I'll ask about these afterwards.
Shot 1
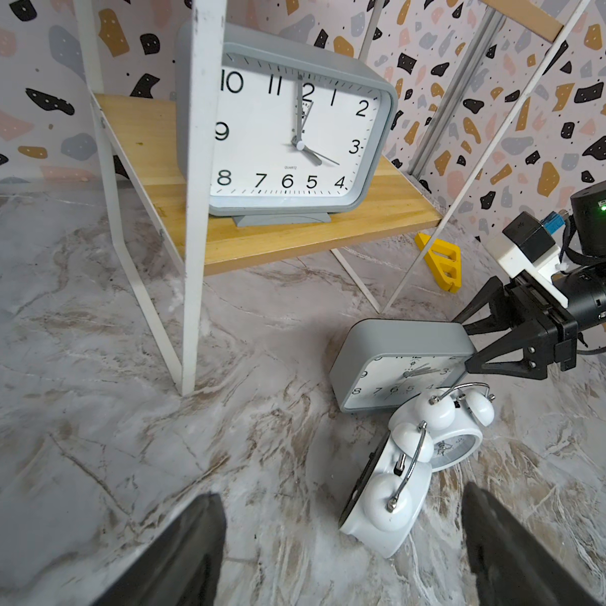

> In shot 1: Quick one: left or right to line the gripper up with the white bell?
right
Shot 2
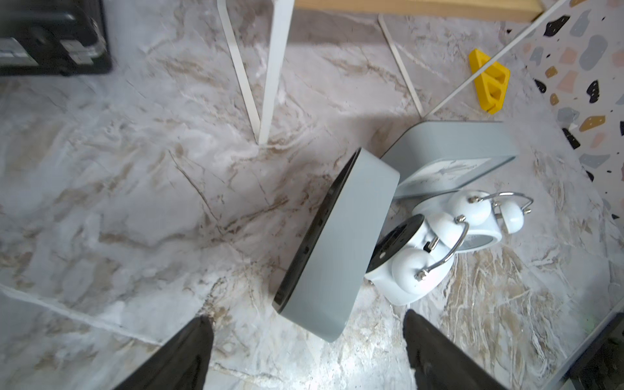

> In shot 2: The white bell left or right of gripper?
right
